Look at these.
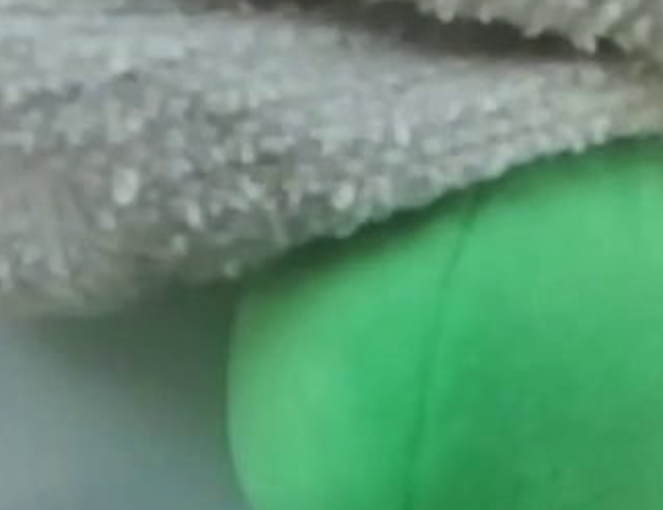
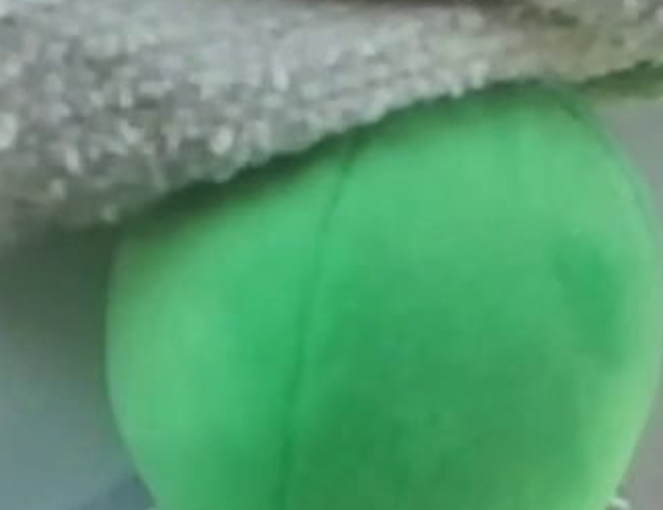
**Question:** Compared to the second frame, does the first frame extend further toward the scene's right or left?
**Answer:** Left

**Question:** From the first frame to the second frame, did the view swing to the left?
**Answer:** No

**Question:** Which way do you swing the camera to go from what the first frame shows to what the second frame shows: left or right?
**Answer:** Right

